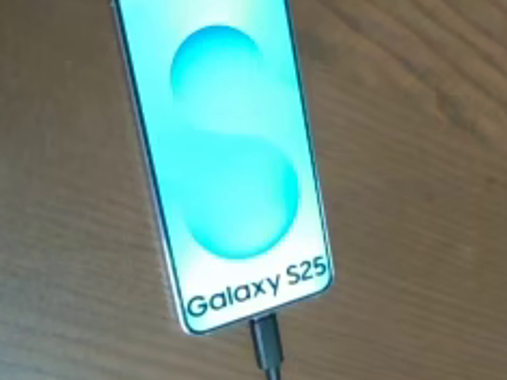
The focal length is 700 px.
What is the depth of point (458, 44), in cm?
33.2
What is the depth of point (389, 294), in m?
0.33
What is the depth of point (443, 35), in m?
0.33
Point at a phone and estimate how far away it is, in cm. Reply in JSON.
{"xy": [203, 18], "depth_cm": 26.8}
